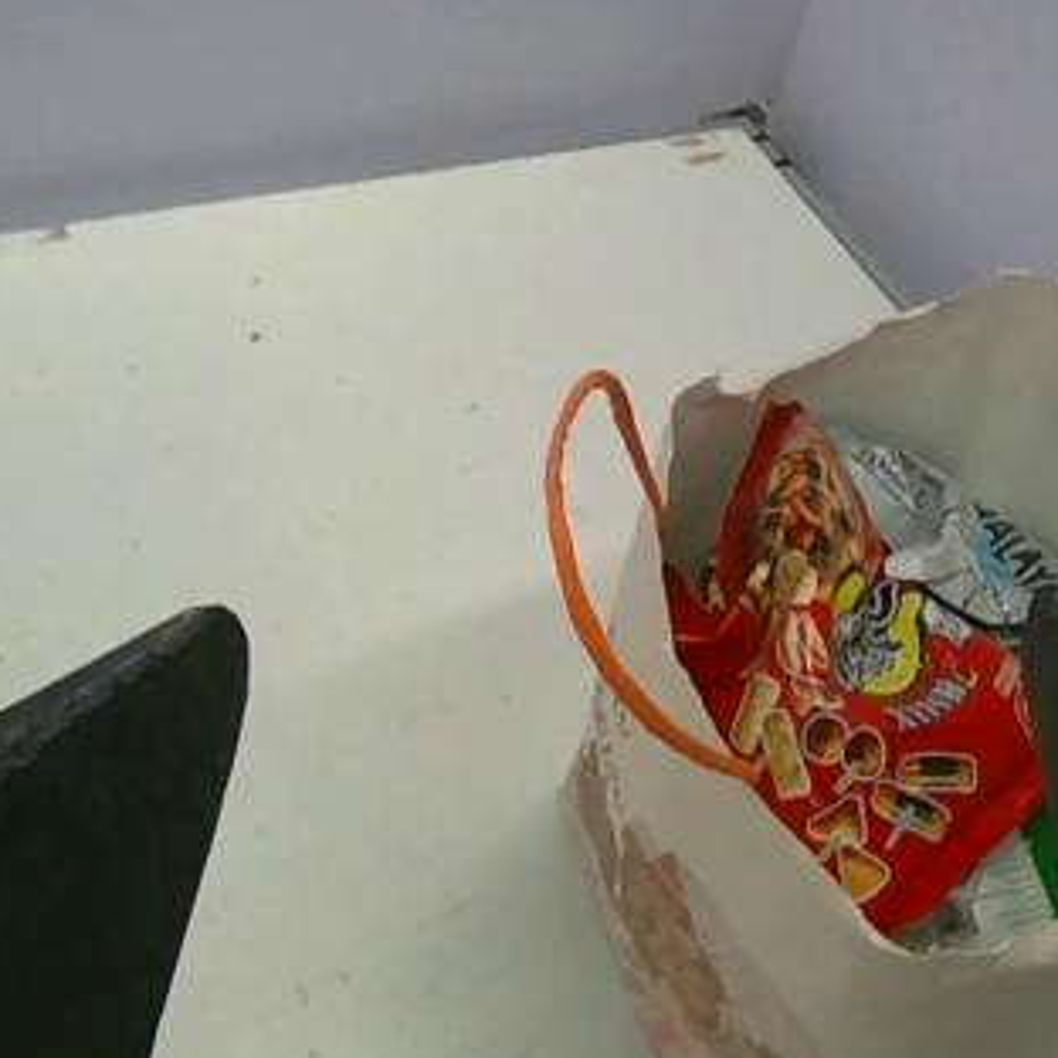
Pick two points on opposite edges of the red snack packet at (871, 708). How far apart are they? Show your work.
Actual size ≈ 10.7 cm
Opposite edges: (723, 532), (988, 846)
Size in pixels = sqrt((988 - 723)^2 + (846 - 532)^2) = 411 px
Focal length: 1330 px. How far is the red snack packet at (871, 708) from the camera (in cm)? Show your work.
Depth = focal length * actual size / size in pixels = 1330 * 10.7 / 411 = 34.6 cm
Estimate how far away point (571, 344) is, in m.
0.730
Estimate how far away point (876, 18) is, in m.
0.864
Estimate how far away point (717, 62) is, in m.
0.905
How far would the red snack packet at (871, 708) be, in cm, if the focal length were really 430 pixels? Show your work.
Depth = focal length * actual size / size in pixels = 430 * 10.7 / 411 = 11.2 cm
